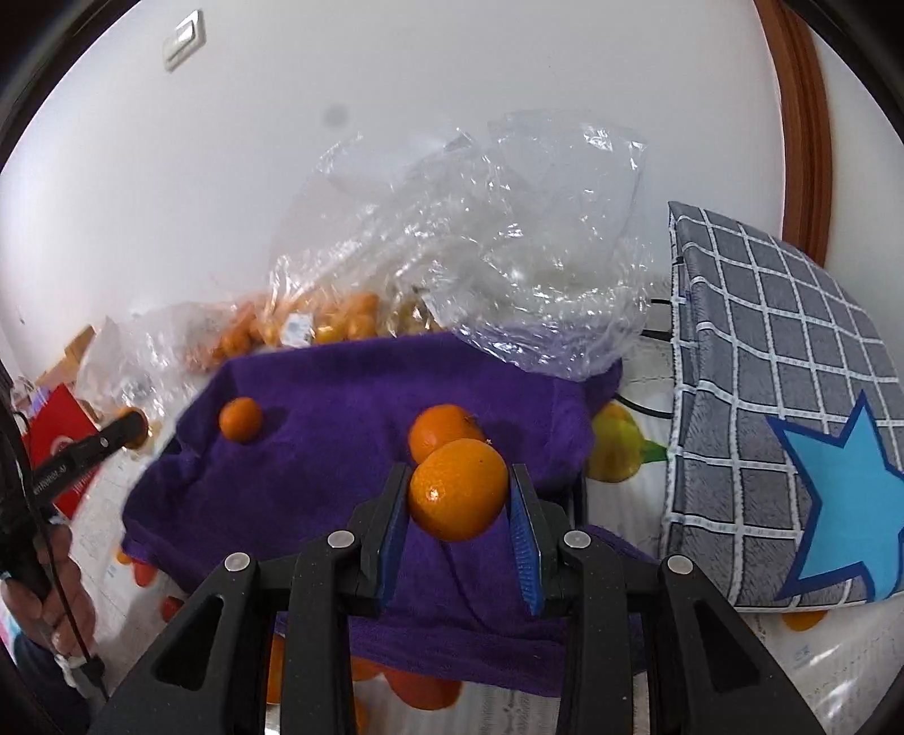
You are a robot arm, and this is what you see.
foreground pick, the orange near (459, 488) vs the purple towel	The orange
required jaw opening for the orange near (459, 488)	3.4 centimetres
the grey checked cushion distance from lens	14.2 centimetres
